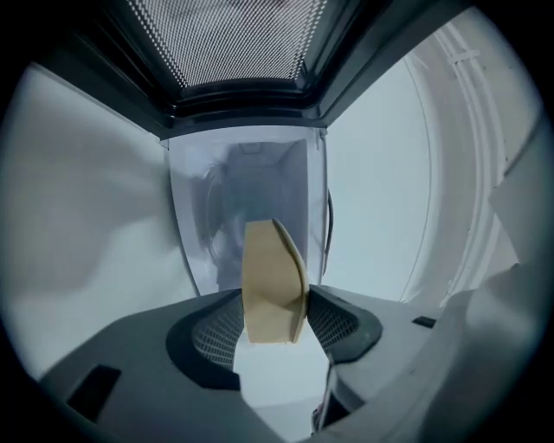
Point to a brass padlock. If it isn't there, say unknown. unknown
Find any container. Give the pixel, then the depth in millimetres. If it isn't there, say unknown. (273,281), 88 mm
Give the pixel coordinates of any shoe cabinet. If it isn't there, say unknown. unknown
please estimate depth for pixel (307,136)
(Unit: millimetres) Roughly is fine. 178 mm
